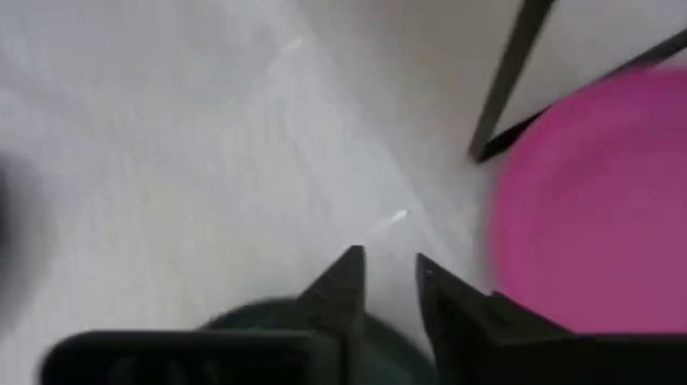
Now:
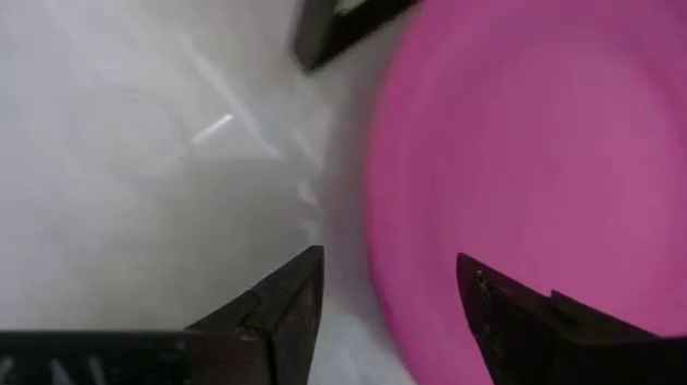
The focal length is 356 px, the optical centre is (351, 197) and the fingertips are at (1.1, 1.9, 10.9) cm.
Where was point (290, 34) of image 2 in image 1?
[469, 143]
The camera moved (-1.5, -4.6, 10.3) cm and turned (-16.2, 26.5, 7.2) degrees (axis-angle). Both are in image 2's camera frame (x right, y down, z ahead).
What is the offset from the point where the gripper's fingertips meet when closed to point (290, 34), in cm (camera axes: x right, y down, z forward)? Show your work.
In image 1: (469, 143)
Lens distortion: small
Without the rotation = (469, 143) rotated by (16.2, -26.5, -7.2) degrees = (287, 30)
Disparity in y = 30 - 34 = -4 px, too small to triangulate
Depth by eye ~ 11.9 cm
Right of the camera = (x - centre x) * depth / focal length = (290 - 351) * 11.9 / 356 = -2.0 cm
Down from the camera = (y - centre y) * depth / focal length = (34 - 197) * 11.9 / 356 = -5.4 cm
From the fingertips = (right, down, depth) - fingertips = (-2.0, -5.4, 11.9) - (1.1, 1.9, 10.9) = (-3.1, -7.3, 1.0) cm
Would closing now pinch that exact spot? no
